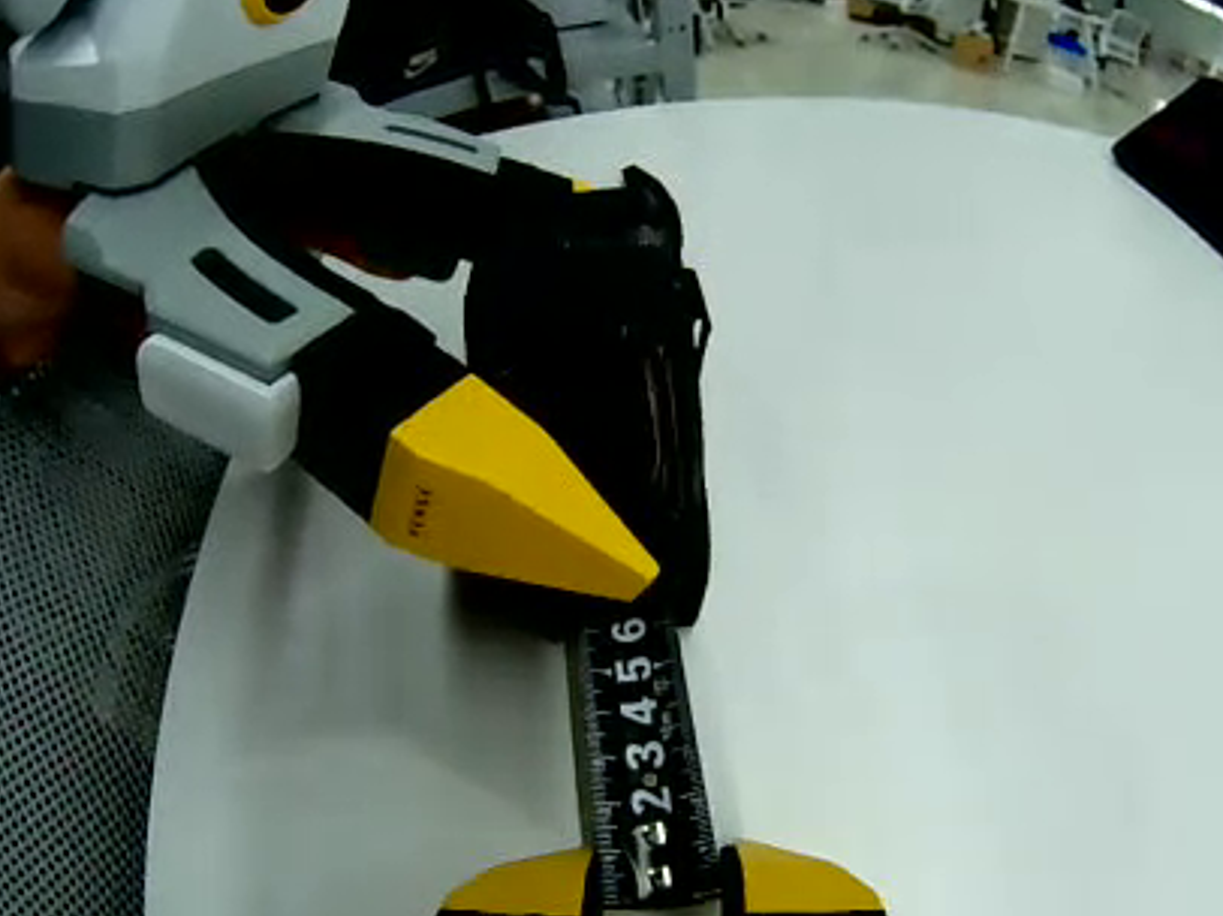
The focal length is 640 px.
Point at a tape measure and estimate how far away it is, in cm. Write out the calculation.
Position in the image: (640, 766)
Edges: (580, 774), (696, 753)
Span in pixels = √((696 - 580)² + (774 - 753)²) = 118 px
Physical span ≈ 2.2 cm
Distance = focal length · physical span / span in pixels = 640 · 2.2 / 118 = 11.9 cm
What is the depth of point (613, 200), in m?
0.14
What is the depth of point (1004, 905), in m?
0.11
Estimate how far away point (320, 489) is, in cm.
19.3
